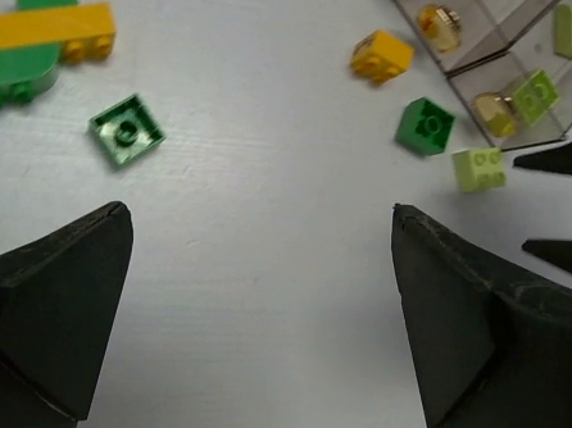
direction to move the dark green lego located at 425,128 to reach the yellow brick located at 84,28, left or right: left
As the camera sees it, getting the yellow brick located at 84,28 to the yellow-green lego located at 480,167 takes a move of 26.5 centimeters right, 7.9 centimeters down and 10.8 centimeters forward.
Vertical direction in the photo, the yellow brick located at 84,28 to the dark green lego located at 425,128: down.
